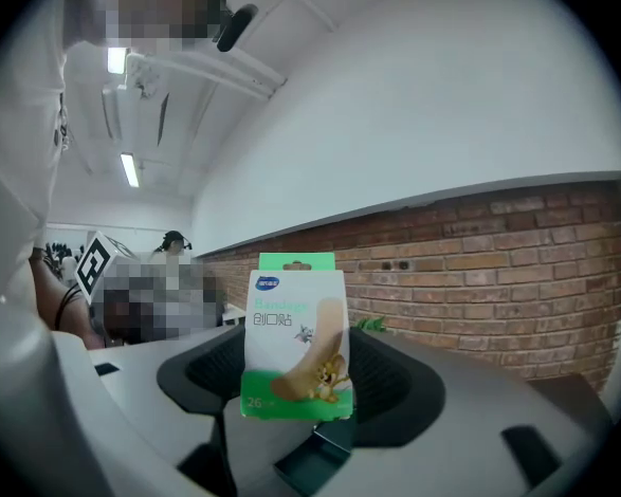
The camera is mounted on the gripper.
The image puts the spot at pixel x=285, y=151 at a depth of 94.2cm.
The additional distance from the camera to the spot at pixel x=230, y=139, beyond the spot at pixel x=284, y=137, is 86.0cm.
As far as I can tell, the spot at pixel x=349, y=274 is 76.4cm from the camera.
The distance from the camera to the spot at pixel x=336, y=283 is 10.5cm.
